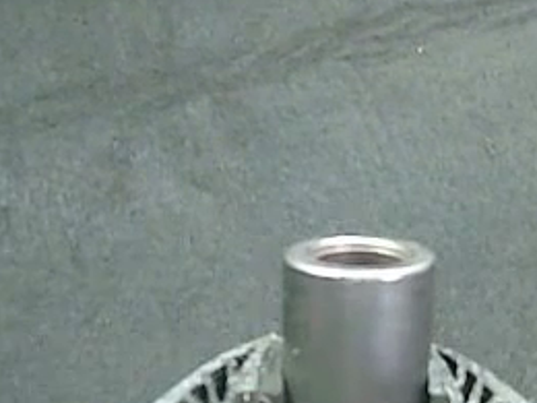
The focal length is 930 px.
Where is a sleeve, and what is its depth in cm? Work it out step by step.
Location: (356, 381)
Endpoints: (285, 391), (429, 393)
Apparent size = sqrt((429 - 285)^2 + (393 - 391)^2) = 144 px
Physical size: about 1.9 cm
Distance from the camera = focal length * physical size / apparent size = 930 * 1.9 / 144 = 12.3 cm
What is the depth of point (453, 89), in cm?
29.9
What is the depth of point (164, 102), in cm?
27.2
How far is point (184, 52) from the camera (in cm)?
28.2
